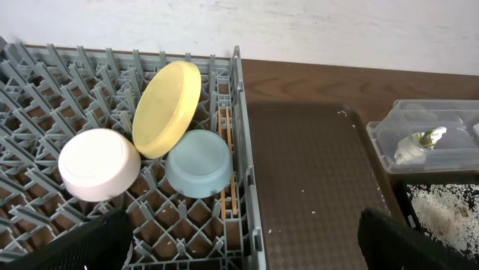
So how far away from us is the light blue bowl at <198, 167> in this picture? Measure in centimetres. about 37.9 centimetres
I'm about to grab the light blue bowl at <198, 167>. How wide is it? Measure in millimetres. about 104 millimetres
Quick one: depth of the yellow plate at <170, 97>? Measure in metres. about 0.397 metres
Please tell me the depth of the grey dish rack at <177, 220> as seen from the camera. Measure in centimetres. about 41.7 centimetres
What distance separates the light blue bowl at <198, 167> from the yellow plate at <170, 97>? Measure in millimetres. about 123 millimetres
